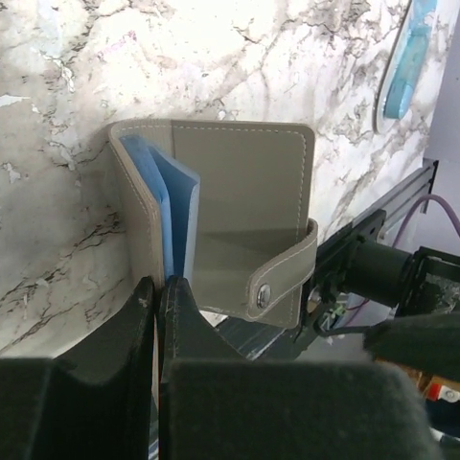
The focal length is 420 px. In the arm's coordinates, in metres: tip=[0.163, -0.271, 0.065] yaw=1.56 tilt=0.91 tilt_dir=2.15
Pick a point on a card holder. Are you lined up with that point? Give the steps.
Card holder: pixel (250, 158)
Where the gripper would land, going straight down: (70, 241)
Error right in the image ≈ 0.061 m
Error up in the image ≈ 0.035 m
Image right, in the arm's axes = (cos(yaw), sin(yaw)) = (cos(1.56), sin(1.56)) = (0.011, 1.000)
Image up, in the arm's axes = (-sin(yaw), cos(yaw)) = (-1.000, 0.011)
Move = error right × image right + error up × image up = 0.061 × (0.011, 1.000) + 0.035 × (-1.000, 0.011) = (-0.034, 0.061) m
Goal = tip + move = (0.163, -0.271) + (-0.034, 0.061) = (0.129, -0.210) m
Length of the move = √((-0.034)² + 0.061²) = 0.070 m
Lined up (within 0.02 m)? 0.070 ≥ 0.02, so no
